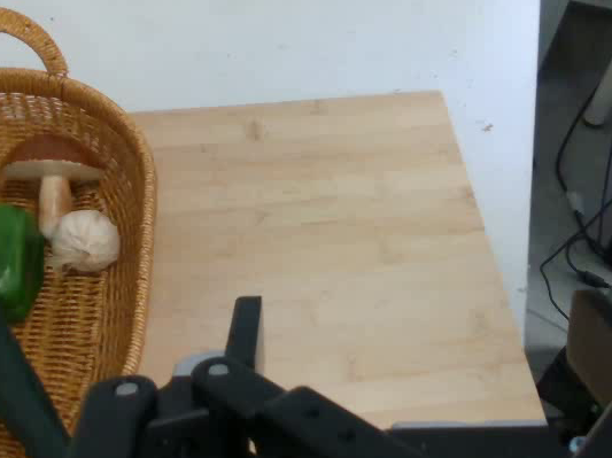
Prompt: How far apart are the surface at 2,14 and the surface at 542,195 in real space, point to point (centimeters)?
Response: roughly 114.5 centimeters

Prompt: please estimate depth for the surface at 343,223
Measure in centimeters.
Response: Roughly 60.0 centimeters from the viewpoint.

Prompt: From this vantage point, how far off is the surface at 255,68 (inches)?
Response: 28.0 inches.

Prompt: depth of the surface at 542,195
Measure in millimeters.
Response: 1431 millimeters or so.

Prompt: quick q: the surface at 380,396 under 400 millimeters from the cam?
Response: Nope

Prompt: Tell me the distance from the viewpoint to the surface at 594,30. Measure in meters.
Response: 1.701 meters, roughly.

